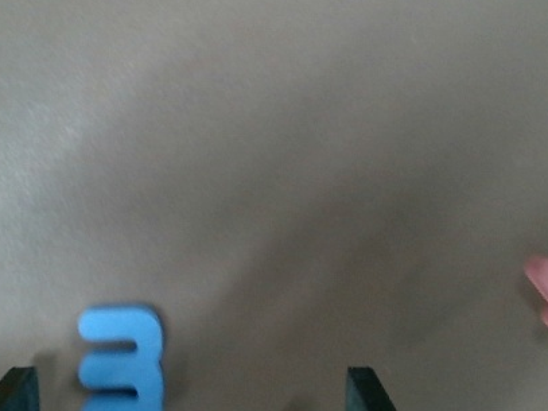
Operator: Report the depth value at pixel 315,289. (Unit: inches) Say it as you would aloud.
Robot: Seven inches.
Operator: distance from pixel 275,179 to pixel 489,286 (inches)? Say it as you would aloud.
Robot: Three inches.
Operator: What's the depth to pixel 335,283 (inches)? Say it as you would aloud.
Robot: Seven inches.
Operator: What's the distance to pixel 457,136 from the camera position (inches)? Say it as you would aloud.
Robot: Seven inches.
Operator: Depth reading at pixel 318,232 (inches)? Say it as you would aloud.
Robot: Seven inches.
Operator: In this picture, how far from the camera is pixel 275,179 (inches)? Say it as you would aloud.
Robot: Six inches.
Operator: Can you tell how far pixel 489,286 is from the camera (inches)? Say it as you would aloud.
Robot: Seven inches.
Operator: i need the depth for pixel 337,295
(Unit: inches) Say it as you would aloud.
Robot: Seven inches.
